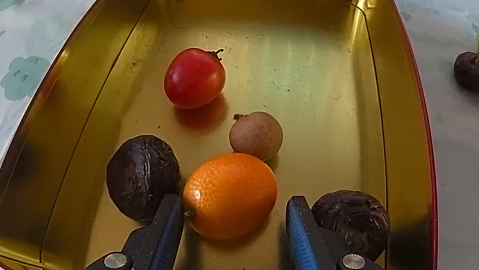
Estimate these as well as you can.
### If you subtract the horizontal image position of the orange kumquat near (230, 196) from that of the dark fruit near (473, 71), measured from the left edge, is the result positive?
yes

### In the camera's view, which way would the dark fruit near (473, 71) need to slide to line up with the red tomato near (194, 78): right or left?
left

### If each object's y is its pixel distance from the top edge of the image, which is farther from zero, the brown longan near (255, 135) or the orange kumquat near (230, 196)?
the orange kumquat

